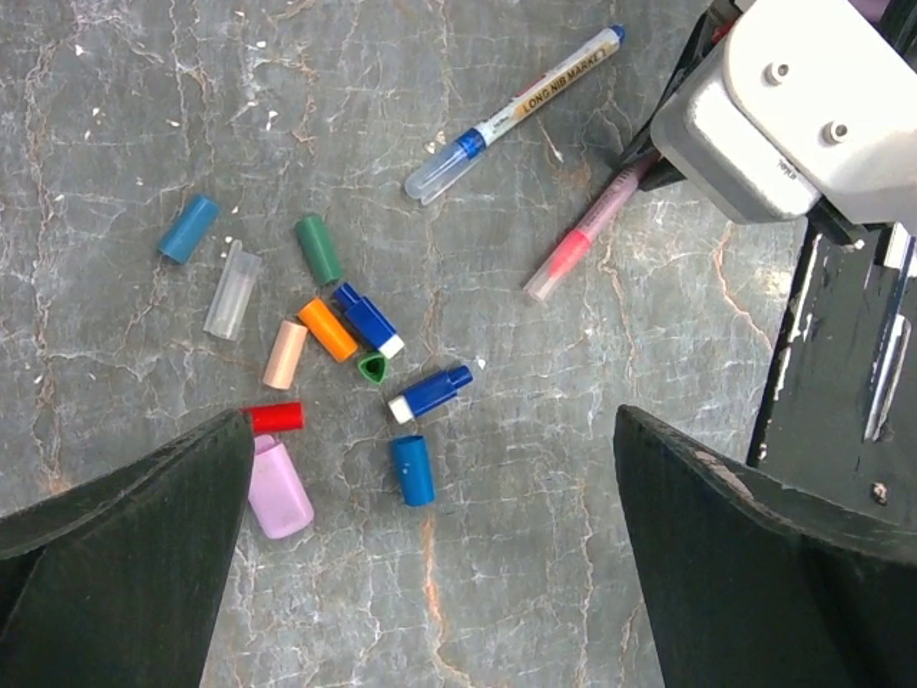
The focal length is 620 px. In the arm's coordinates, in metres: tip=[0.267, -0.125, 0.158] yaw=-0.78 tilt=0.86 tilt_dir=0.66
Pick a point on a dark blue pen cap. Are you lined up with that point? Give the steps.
Dark blue pen cap: pixel (191, 225)
Spot straight below the gripper: (388, 375)
Offset right in the image ≈ -0.086 m
Offset up in the image ≈ 0.068 m
Image right, in the arm's axes = (cos(yaw), sin(yaw)) = (cos(-0.78), sin(-0.78)) = (0.711, -0.703)
Image up, in the arm's axes = (-sin(yaw), cos(yaw)) = (0.703, 0.711)
Move = offset right × image right + offset up × image up = -0.086 × (0.711, -0.703) + 0.068 × (0.703, 0.711) = (-0.013, 0.109) m
New position = tip + move = (0.267, -0.125) + (-0.013, 0.109) = (0.254, -0.016) m
Distance to move = √((-0.013)² + 0.109²) = 0.110 m
Lined up (within 0.02 m)? 0.110 ≥ 0.02, so no
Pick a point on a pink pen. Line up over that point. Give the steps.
Pink pen: pixel (570, 250)
Spot straight below the gripper: (388, 375)
Offset right in the image ≈ 0.089 m
Offset up in the image ≈ 0.060 m
Image right, in the arm's axes = (cos(yaw), sin(yaw)) = (cos(-0.78), sin(-0.78)) = (0.711, -0.703)
Image up, in the arm's axes = (-sin(yaw), cos(yaw)) = (0.703, 0.711)
Move = offset right × image right + offset up × image up = 0.089 × (0.711, -0.703) + 0.060 × (0.703, 0.711) = (0.105, -0.020) m
New position = tip + move = (0.267, -0.125) + (0.105, -0.020) = (0.372, -0.145) m
Distance to move = √(0.105² + (-0.020)²) = 0.107 m
Lined up before moving (within 0.02 m)? 0.107 ≥ 0.02, so no
